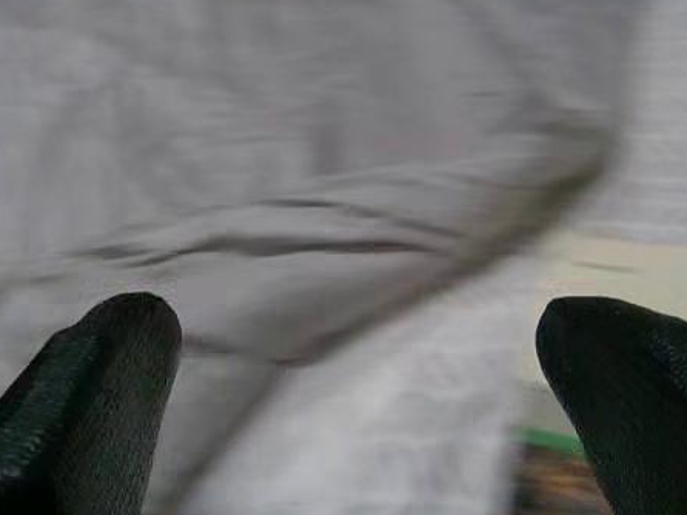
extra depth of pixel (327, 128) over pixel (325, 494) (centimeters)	27
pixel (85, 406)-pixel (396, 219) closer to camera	pixel (85, 406)
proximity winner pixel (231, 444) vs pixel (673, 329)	pixel (673, 329)
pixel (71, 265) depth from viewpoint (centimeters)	47
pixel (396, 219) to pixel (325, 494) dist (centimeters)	19
